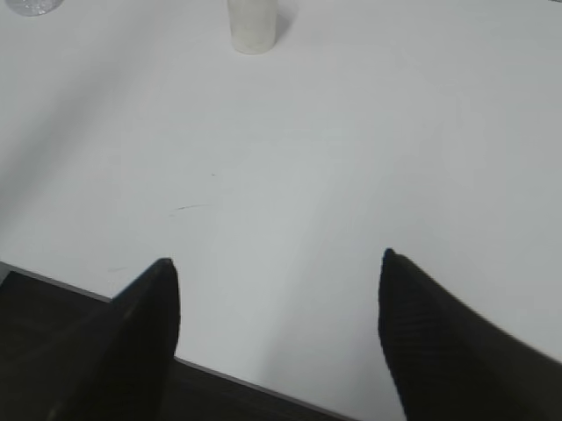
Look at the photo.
### What is the current distance between the fingertips and the bottle at <252, 17>? No need to be exact. Write numbers in words.
Seventeen inches

